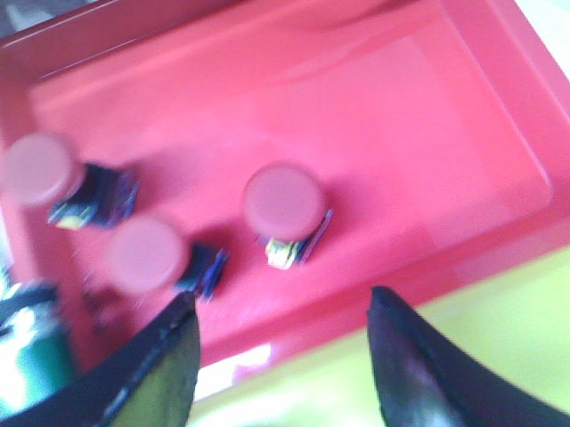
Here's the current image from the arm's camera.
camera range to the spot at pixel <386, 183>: 27 cm.
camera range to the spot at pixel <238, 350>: 24 cm.
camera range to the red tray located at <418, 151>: 28 cm.
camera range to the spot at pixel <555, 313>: 25 cm.
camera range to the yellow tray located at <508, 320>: 25 cm.
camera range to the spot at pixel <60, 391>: 7 cm.
